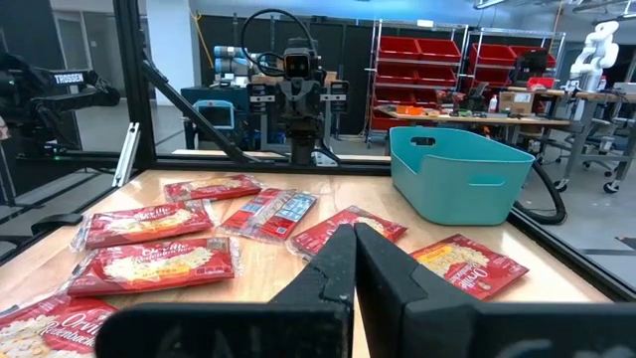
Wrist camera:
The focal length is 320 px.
State whether the red popcorn bag at pixel (131, 268) appears left or right of the gripper. -> left
How big is the gap between the gripper tips and the basket at pixel (458, 172)? -> Approximately 42.7 centimeters.
What side-to-side motion aligns the claw with the red packet at pixel (47, 329)? -> Something like 24.8 centimeters to the left.
How far away along the pointing direction is the red popcorn bag at pixel (131, 268) from the gripper fingertips? -> About 20.7 centimeters, forward only.
Tell me how much farther the gripper must advance to line up with the red packet at pixel (47, 329). -> 11.7 centimeters ahead.
My hand camera: how far up or down to the red packet at pixel (47, 329) from my aim? -> Go 16.3 centimeters down.
